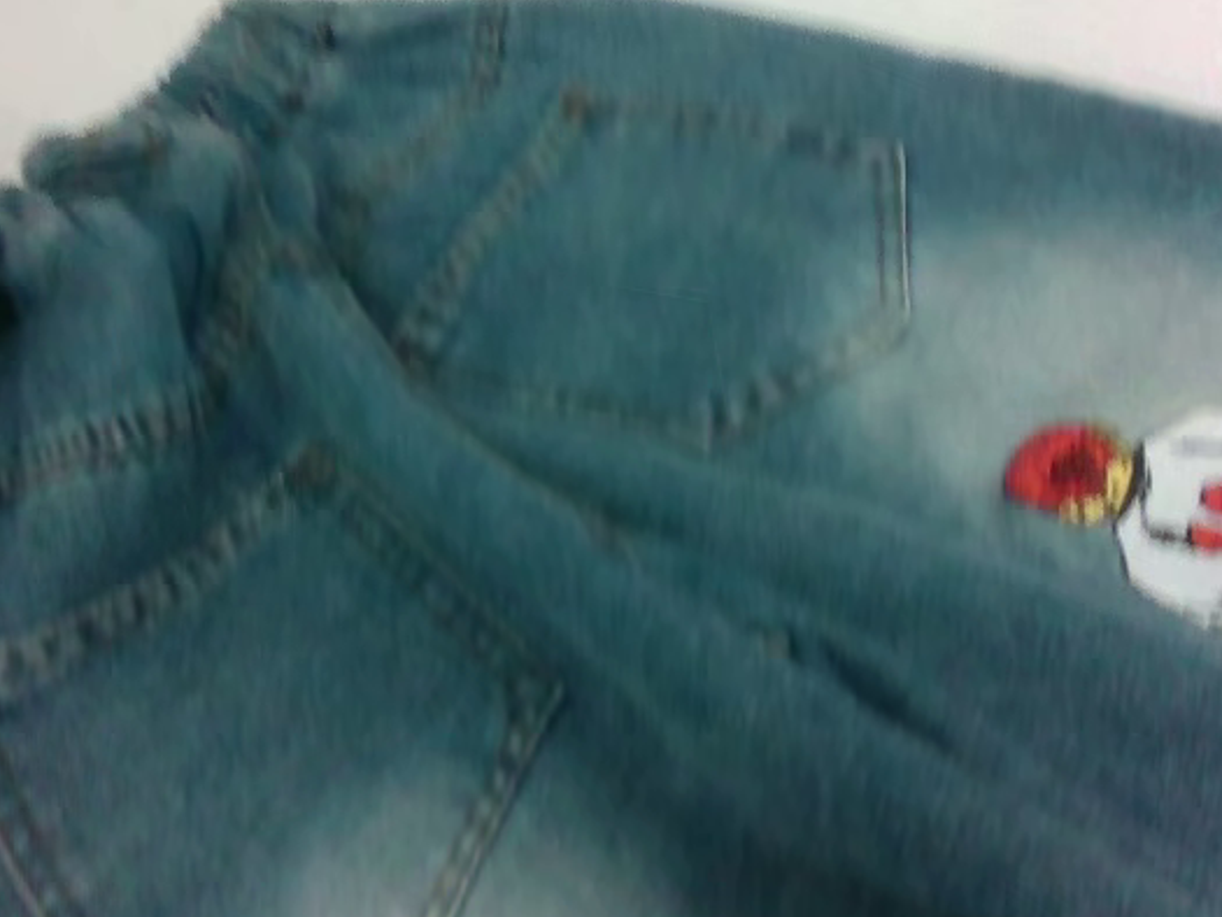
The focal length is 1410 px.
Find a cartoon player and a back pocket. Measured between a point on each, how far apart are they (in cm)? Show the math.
Cartoon player: pixel (1202, 503), depth ≈ 31.2 cm
Back pocket: pixel (676, 268), depth ≈ 38.8 cm
Gap across the image ≈ 12.5 cm
Depth gap = 38.8 − 31.2 = 7.6 cm
Total distance = √(gap across the image² + depth gap²) = √(12.5² + 7.6²) = 14.6 cm
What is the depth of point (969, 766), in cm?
27.3
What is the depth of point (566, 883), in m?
0.286
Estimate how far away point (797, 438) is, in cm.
34.7
